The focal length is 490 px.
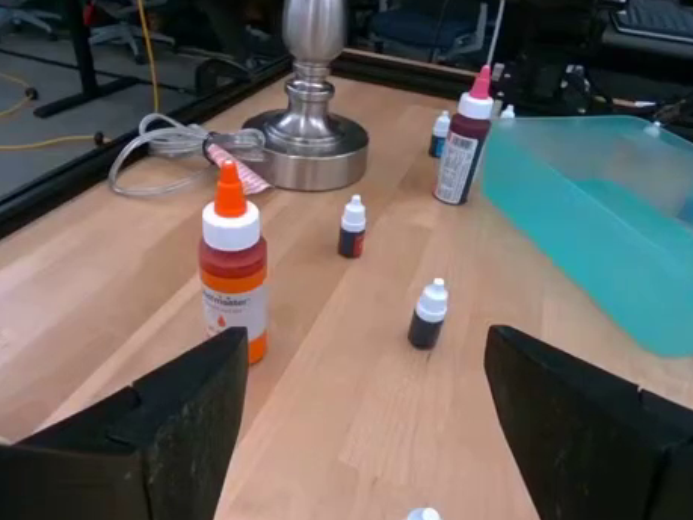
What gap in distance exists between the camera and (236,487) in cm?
22.4

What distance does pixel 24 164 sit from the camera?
87.77 inches

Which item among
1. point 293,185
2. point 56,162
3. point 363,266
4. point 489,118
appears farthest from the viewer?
point 56,162

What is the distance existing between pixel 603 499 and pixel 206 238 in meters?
0.200

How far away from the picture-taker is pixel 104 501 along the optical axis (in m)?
0.048

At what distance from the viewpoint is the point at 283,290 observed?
1.114 feet

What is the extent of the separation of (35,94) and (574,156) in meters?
3.347

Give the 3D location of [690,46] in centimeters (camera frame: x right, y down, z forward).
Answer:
(58.7, -36.4, 85.3)

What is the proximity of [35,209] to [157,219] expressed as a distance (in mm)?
93

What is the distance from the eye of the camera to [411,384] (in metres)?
0.286

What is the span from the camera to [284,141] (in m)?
0.449

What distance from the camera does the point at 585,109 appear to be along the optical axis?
0.678m

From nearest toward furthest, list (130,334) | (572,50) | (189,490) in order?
(189,490)
(130,334)
(572,50)

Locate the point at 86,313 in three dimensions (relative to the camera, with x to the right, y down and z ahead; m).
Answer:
(-0.164, 0.034, 0.301)

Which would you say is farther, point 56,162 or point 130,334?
point 56,162

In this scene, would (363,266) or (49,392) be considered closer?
(49,392)

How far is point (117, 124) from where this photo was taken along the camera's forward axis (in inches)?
106.33

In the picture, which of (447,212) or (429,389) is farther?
(447,212)

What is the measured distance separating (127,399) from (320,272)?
29.5cm

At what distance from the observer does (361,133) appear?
0.487m

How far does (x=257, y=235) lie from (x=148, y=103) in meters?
3.180

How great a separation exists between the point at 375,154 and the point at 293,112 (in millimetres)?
117

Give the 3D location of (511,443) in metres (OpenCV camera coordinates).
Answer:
(0.032, 0.036, 0.096)
